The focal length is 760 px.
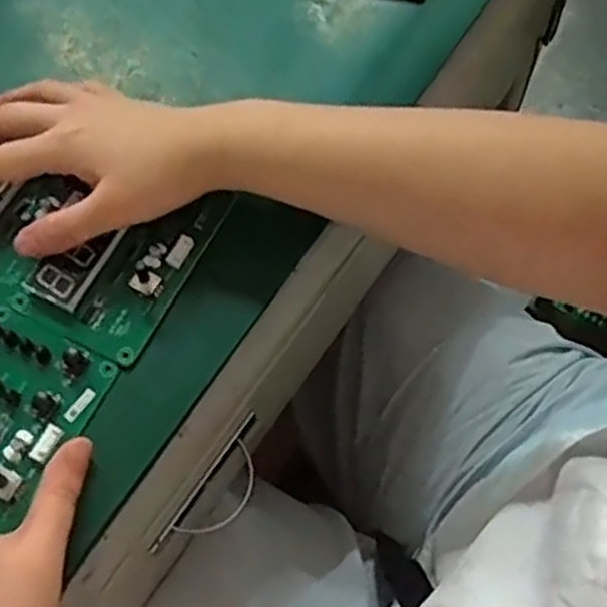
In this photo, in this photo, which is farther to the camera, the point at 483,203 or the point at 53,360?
the point at 53,360

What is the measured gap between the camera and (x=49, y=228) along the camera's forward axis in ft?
1.323

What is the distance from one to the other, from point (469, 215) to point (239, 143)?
117 mm

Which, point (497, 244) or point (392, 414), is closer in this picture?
point (497, 244)

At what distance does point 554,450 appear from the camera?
0.466m

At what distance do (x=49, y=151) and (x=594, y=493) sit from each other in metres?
0.311

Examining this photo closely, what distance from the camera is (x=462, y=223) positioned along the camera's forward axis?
1.178ft

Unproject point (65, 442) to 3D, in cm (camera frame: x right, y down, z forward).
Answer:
(-11.5, 6.7, 36.9)

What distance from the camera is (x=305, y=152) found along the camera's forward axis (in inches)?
14.53

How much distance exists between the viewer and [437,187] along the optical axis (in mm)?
354

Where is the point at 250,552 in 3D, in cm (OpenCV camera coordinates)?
(-3.3, 15.7, 48.5)

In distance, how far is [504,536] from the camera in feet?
1.299

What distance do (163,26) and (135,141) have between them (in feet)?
0.485

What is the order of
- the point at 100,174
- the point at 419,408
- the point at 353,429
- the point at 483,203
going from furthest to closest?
1. the point at 353,429
2. the point at 419,408
3. the point at 100,174
4. the point at 483,203

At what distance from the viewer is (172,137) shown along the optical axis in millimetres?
388

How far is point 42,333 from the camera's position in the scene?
15.72 inches

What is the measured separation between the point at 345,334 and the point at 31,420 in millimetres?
319

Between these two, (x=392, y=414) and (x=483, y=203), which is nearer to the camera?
(x=483, y=203)

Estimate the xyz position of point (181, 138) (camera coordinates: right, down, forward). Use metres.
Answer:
(-0.062, -0.084, 0.386)

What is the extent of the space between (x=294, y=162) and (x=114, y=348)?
5.31 inches

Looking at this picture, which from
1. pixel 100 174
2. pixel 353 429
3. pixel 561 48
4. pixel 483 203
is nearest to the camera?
pixel 483 203

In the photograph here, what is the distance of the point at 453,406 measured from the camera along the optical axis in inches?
22.70

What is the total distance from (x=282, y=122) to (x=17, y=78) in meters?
0.231
